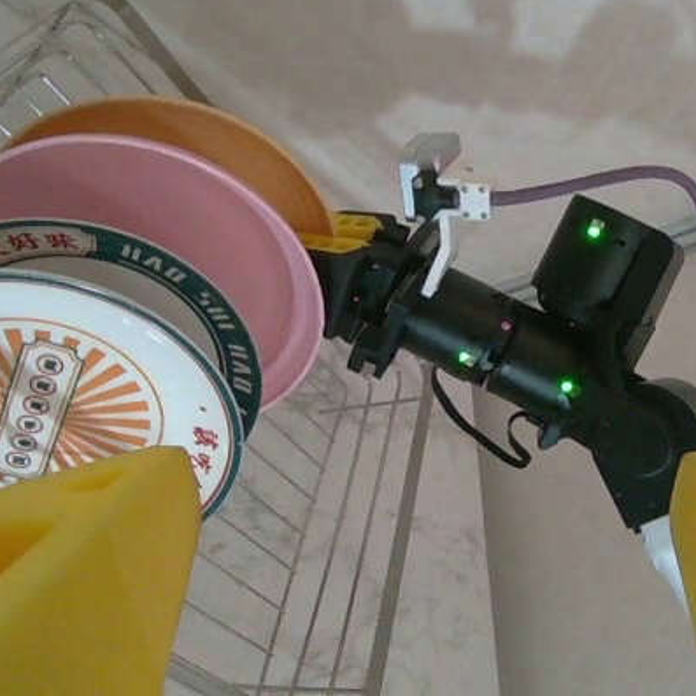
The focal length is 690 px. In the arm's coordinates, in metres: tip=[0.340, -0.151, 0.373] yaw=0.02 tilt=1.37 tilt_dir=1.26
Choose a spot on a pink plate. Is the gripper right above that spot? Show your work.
Pink plate: pixel (144, 188)
Spot straight below the gripper: left of the image
Error right in the image ~ 0.041 m
Error up in the image ~ 0.199 m
Image right, in the arm's axes = (cos(yaw), sin(yaw)) = (cos(0.02), sin(0.02)) = (1.000, 0.020)
Image up, in the arm's axes = (-sin(yaw), cos(yaw)) = (-0.020, 1.000)
Move = error right * image right + error up * image up = 0.041 * (1.000, 0.020) + 0.199 * (-0.020, 1.000) = (0.037, 0.200) m
Goal = tip + move = (0.340, -0.151) + (0.037, 0.200) = (0.377, 0.049) m
Distance to move = sqrt(0.037**2 + 0.200**2) = 0.203 m
Lined up (within 0.02 m)? 0.203 >= 0.02, so no
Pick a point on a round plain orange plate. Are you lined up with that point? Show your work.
Round plain orange plate: pixel (183, 125)
Spot straight below the gripper: left of the image
Error right in the image ~ 0.041 m
Error up in the image ~ 0.235 m
Image right, in the arm's axes = (cos(yaw), sin(yaw)) = (cos(0.02), sin(0.02)) = (1.000, 0.020)
Image up, in the arm's axes = (-sin(yaw), cos(yaw)) = (-0.020, 1.000)
Move = error right * image right + error up * image up = 0.041 * (1.000, 0.020) + 0.235 * (-0.020, 1.000) = (0.036, 0.236) m
Goal = tip + move = (0.340, -0.151) + (0.036, 0.236) = (0.376, 0.085) m
Distance to move = sqrt(0.036**2 + 0.236**2) = 0.239 m
Lined up (within 0.02 m)? 0.239 >= 0.02, so no
